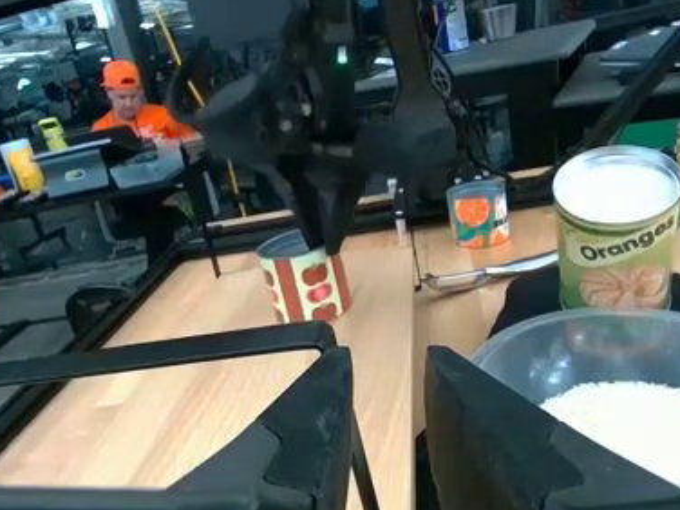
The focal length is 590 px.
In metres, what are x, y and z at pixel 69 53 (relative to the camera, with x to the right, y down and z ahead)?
(-1.780, -1.326, 3.823)

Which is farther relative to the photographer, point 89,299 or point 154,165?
point 154,165

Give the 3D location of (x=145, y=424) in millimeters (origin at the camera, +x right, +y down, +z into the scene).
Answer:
(-124, 108, 367)

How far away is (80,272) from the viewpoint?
4.009 m

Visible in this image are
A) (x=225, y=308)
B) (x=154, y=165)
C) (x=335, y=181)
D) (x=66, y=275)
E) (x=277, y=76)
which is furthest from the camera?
(x=66, y=275)

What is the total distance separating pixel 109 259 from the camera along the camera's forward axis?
387.2cm

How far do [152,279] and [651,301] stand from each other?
56.9 centimetres

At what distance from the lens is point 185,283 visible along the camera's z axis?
0.733 metres

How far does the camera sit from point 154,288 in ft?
2.397

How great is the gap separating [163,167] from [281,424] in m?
2.265

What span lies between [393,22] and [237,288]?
28.3 centimetres

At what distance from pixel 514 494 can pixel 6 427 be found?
51.0cm

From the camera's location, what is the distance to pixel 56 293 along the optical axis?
3.827m

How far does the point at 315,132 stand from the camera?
36.7cm

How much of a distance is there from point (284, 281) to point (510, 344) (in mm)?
179

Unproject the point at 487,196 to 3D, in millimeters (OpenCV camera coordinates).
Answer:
(158, -63, 632)

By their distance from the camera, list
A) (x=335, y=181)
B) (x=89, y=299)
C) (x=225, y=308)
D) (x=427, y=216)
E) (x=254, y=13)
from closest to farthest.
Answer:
(x=254, y=13) → (x=335, y=181) → (x=225, y=308) → (x=89, y=299) → (x=427, y=216)

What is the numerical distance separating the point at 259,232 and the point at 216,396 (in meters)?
0.470

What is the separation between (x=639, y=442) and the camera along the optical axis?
0.294m

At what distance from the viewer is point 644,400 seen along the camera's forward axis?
32.0 centimetres

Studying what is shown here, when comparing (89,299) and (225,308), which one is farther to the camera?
(89,299)

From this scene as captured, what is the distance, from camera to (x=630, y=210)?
1.035ft

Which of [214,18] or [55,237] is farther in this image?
[55,237]
